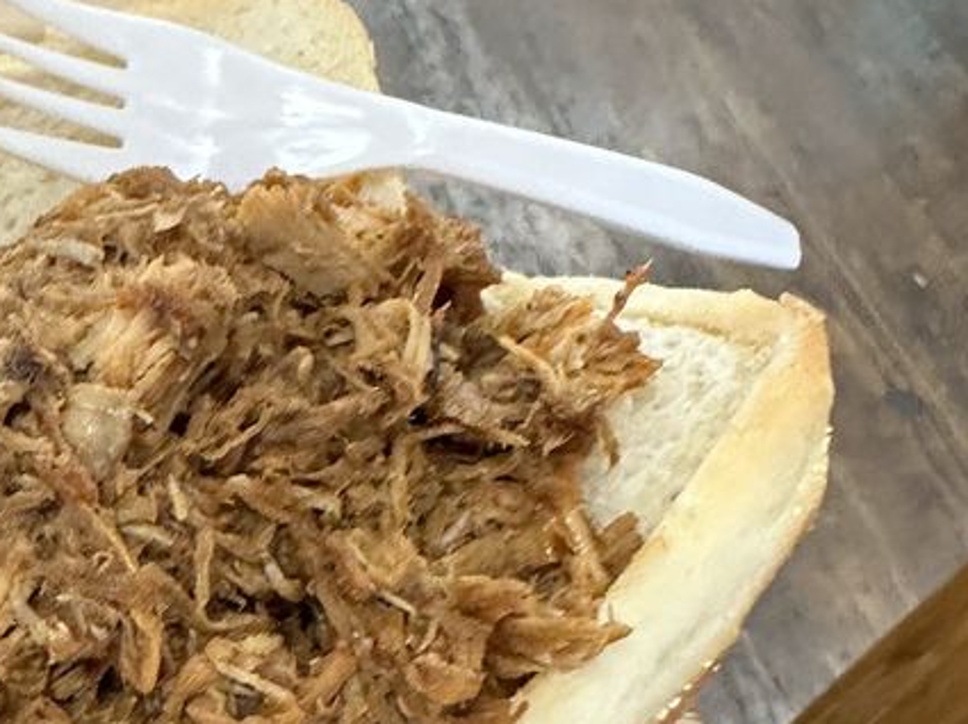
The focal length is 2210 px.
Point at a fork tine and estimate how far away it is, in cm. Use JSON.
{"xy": [51, 151], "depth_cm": 39.0}
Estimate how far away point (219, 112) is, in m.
0.400
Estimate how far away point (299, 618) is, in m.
0.326
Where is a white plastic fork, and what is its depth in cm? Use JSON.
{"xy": [324, 128], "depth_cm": 39.5}
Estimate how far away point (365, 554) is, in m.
0.319
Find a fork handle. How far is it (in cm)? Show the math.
Position in the image: (536, 171)
Edges: (290, 108), (800, 244)
Apparent span = sqrt((800 - 290)^2 + (244 - 108)^2) = 528 px
Real span: about 9.0 cm
Distance from the camera = focal length * real span / apparent span = 2210 * 9.0 / 528 = 37.7 cm
